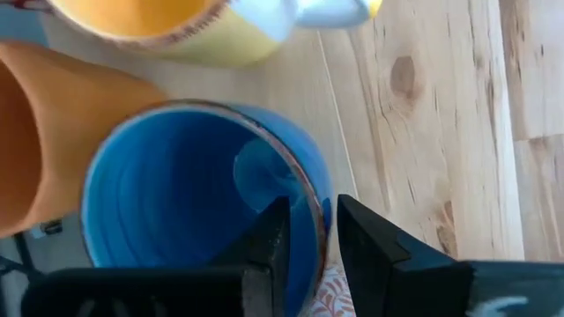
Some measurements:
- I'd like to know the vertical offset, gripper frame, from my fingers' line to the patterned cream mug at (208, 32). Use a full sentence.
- On the wrist cam picture, the patterned cream mug at (208, 32) is away from where the fingers aim, vertically, by 61 millimetres up.
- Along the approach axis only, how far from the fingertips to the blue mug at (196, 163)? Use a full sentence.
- The forward offset of the blue mug at (196, 163) from the gripper's fingertips along the gripper's pointing direction is 33 millimetres.
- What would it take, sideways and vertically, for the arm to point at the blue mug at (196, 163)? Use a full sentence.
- To face the blue mug at (196, 163) head-on, the hand should translate 55 millimetres left and 5 millimetres up.
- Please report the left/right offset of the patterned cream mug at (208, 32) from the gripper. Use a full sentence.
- The arm's lateral step to align the jaws with the patterned cream mug at (208, 32) is 34 millimetres left.
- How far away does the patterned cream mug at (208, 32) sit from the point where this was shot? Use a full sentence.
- The z-distance from the camera to the patterned cream mug at (208, 32) is 85 millimetres.
